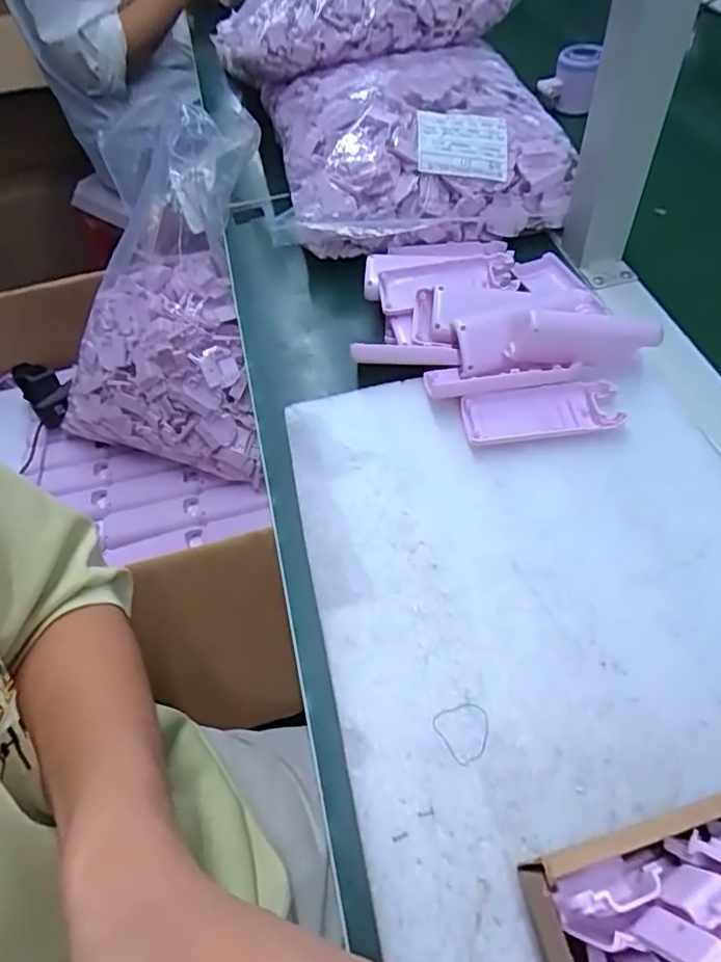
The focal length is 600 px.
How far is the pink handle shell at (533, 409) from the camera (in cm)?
41.9
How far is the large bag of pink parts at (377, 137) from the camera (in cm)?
58.9
